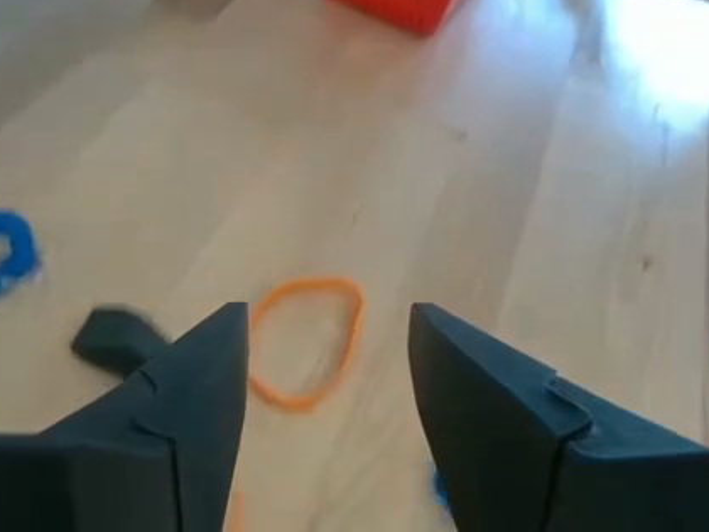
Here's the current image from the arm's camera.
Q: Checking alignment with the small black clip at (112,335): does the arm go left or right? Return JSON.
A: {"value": "left"}
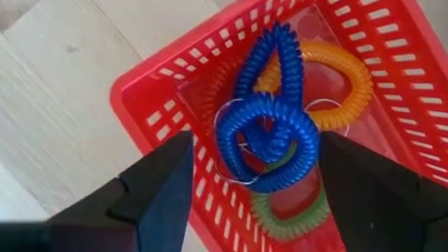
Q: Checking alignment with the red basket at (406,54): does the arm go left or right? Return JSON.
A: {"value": "right"}
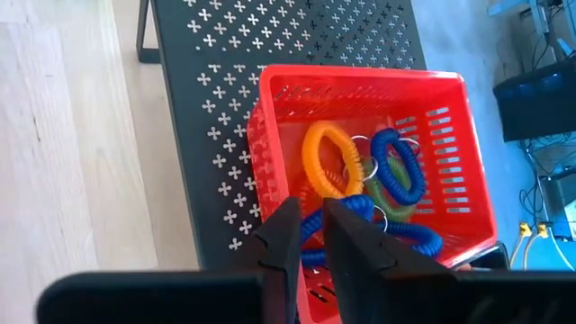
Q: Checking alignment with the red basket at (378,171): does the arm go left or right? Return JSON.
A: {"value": "right"}
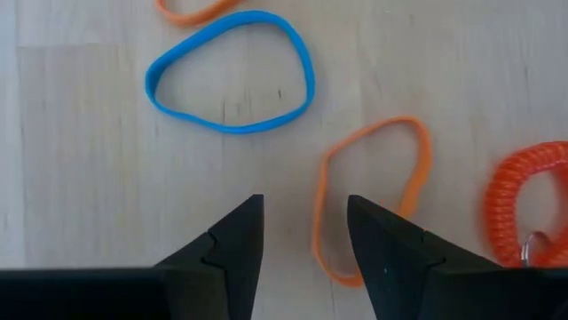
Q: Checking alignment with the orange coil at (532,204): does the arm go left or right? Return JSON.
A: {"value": "right"}
